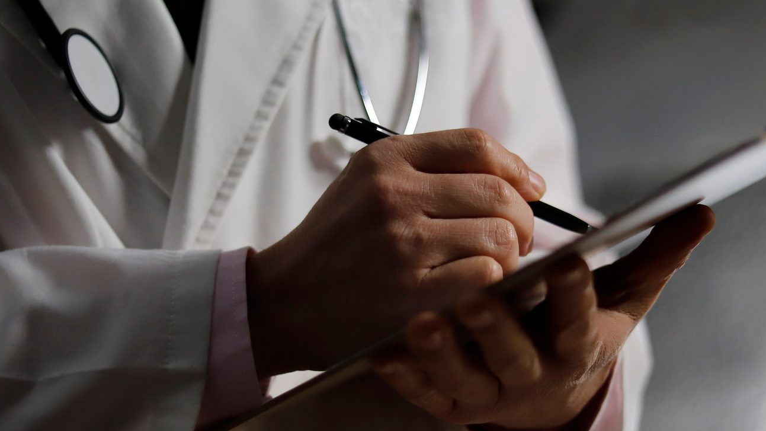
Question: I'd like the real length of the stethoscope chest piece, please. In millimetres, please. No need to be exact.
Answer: 47 mm

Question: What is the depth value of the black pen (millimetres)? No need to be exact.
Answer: 400 mm

